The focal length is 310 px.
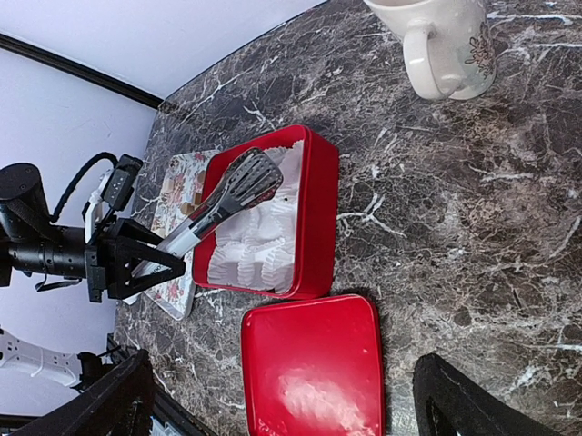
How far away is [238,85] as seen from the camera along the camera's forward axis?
549 millimetres

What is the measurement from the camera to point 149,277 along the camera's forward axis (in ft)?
1.011

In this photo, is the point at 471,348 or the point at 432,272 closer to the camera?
the point at 471,348

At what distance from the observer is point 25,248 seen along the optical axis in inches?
9.77

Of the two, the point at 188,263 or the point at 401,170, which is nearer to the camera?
the point at 401,170

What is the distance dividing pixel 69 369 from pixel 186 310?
0.304 m

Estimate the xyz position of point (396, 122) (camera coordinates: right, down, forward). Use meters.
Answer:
(0.121, -0.103, 0.308)

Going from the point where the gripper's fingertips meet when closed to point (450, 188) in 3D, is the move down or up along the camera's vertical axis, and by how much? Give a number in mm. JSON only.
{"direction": "up", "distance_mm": 79}

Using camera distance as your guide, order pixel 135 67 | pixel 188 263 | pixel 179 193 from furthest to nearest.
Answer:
pixel 135 67 → pixel 179 193 → pixel 188 263

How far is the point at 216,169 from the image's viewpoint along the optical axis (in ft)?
1.436

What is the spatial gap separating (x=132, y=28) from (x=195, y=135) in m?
0.317

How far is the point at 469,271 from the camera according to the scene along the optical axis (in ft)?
0.745

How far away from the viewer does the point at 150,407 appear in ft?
0.286

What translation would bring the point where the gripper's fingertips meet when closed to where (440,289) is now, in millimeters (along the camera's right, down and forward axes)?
(136, 9, 148)

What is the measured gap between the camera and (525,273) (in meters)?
0.193

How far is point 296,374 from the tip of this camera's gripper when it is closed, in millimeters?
256

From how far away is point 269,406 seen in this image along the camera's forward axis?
33.1 centimetres

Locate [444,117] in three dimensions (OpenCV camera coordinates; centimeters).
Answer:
(16.0, -10.0, 27.0)

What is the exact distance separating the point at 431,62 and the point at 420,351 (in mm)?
230

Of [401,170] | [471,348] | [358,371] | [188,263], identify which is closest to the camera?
[471,348]

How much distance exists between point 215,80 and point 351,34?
0.345 metres

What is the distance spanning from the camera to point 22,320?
0.591 m

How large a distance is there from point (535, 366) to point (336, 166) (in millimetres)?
281

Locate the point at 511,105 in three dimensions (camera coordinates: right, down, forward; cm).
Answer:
(21.2, -10.4, 22.1)

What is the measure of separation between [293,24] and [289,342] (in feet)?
1.659

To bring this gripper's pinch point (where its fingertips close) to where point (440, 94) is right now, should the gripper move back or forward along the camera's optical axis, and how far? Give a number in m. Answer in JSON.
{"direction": "forward", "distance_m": 0.093}
